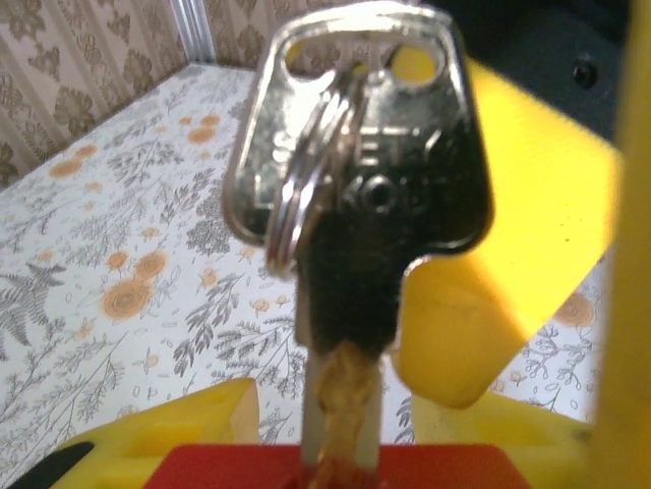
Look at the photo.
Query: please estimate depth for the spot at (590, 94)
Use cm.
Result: 7.4
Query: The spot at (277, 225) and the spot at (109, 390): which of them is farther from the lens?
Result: spot at (109, 390)
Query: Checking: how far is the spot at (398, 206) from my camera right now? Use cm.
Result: 6.4
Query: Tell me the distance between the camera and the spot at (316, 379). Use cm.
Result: 6.4
